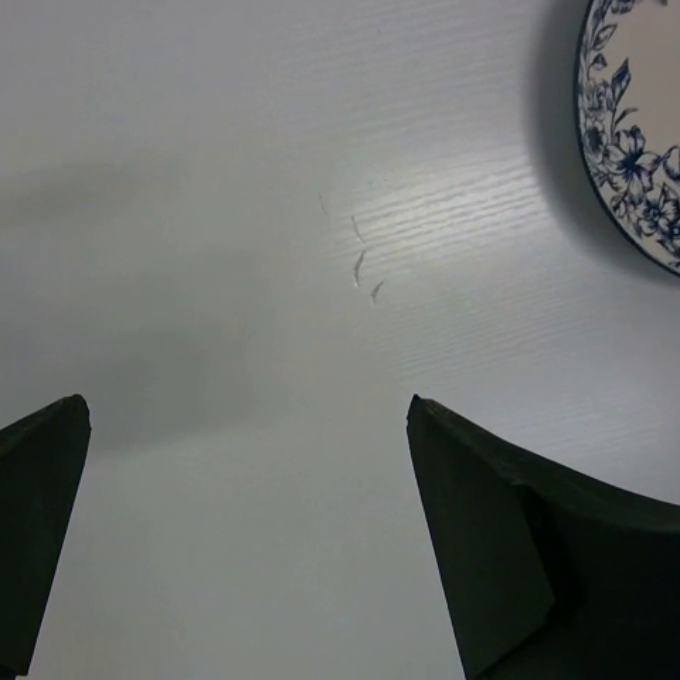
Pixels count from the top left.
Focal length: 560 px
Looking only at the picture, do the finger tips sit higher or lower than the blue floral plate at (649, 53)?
lower

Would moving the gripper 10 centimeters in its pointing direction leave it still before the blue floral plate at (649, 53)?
yes

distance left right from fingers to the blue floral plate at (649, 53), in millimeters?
197 millimeters right

